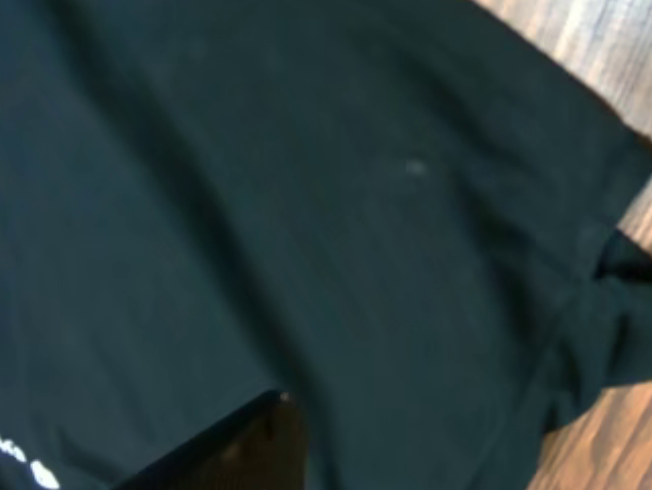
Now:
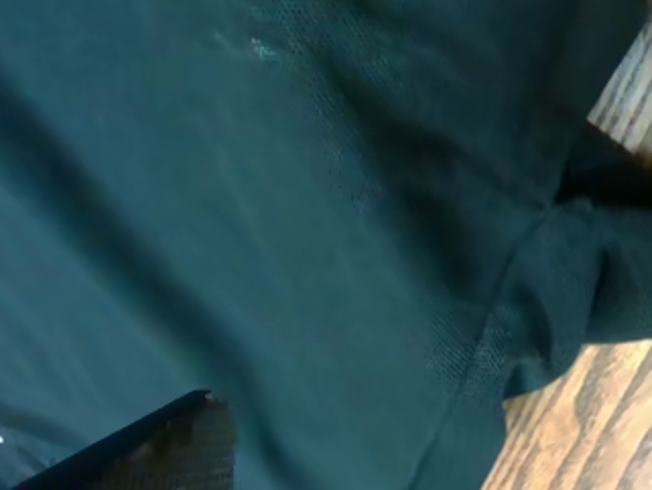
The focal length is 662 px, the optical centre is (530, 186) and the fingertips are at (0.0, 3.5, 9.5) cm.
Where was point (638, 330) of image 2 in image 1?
[643, 374]
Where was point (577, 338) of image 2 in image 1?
[599, 382]
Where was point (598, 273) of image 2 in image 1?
[617, 332]
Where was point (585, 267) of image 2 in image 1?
[609, 326]
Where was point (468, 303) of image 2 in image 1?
[527, 348]
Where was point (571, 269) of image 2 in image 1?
[599, 328]
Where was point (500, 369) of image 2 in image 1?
[544, 401]
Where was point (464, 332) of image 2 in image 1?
[521, 370]
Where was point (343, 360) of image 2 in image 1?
[412, 402]
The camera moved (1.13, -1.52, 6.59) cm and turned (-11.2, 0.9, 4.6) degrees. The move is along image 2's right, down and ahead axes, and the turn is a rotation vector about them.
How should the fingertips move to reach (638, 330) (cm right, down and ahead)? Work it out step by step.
Match in image 1: (643, 374)
Lens distortion: small
Without the rotation = (643, 374) rotated by (11.2, -0.9, -4.6) degrees = (638, 231)
Parallax in y = 231 − 330 = -99 px
Pixels from centre = 231 − 186 = 45 px
Depth = (focal length × move down − pixels from centre × move ahead) / parallax = (662 × (-1.52) − 45 × 6.59) / (-99) = (-1006.24 − 296.55) / (-99) = -1302.79 / (-99) = 13.2 cm
Right of the camera = (x − centre x) × depth / focal length = (638 − 530) × 13.2 / 662 = 2.2 cm
Down from the camera = (y − centre y) × depth / focal length = (330 − 186) × 13.2 / 662 = 2.9 cm
From the fingertips = (right, down, depth) − fingertips = (2.2, 2.9, 13.2) − (0.0, 3.5, 9.5) = (2.2, -0.6, 3.7) cm
Would closing now pinch that exact spot? no
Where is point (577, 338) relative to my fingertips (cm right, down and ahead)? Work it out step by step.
Match in image 1: (599, 382)
Lens distortion: small
Without the rotation = (599, 382) rotated by (11.2, -0.9, -4.6) degrees = (596, 242)
Parallax in y = 242 − 338 = -96 px
Pixels from centre = 242 − 186 = 56 px
Depth = (focal length × move down − pixels from centre × move ahead) / parallax = (662 × (-1.52) − 56 × 6.59) / (-96) = (-1006.24 − 369.04) / (-96) = -1375.28 / (-96) = 14.3 cm
Right of the camera = (x − centre x) × depth / focal length = (577 − 530) × 14.3 / 662 = 1.0 cm
Down from the camera = (y − centre y) × depth / focal length = (338 − 186) × 14.3 / 662 = 3.3 cm
From the fingertips = (right, down, depth) − fingertips = (1.0, 3.3, 14.3) − (0.0, 3.5, 9.5) = (1.0, -0.2, 4.8) cm
Would closing now pinch that exact spot? no
